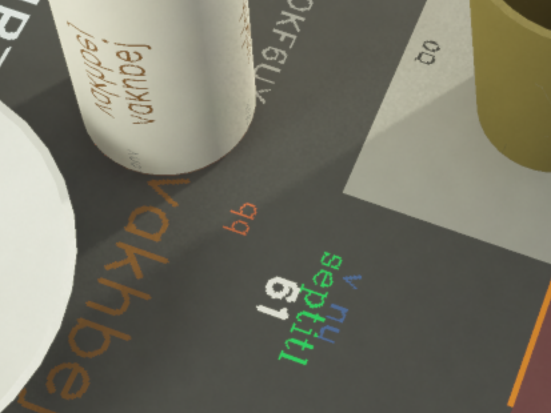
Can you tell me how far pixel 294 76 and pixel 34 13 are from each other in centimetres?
10.7

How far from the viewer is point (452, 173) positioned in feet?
1.846

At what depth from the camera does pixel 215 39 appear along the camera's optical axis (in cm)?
49.9

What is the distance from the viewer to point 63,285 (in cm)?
50.2

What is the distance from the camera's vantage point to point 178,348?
534 mm

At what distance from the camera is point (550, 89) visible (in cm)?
49.8

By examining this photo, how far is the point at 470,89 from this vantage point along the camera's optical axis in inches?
22.83

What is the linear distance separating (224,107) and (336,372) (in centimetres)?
10.2

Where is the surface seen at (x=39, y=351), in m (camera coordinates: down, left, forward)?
(0.047, 0.076, 0.492)

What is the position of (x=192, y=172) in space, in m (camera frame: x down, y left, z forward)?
(-0.013, 0.031, 0.567)

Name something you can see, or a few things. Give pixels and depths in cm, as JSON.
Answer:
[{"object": "can", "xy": [150, 8], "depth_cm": 46.8}]

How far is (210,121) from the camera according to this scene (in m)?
0.538

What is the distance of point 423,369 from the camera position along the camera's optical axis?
1.729 ft
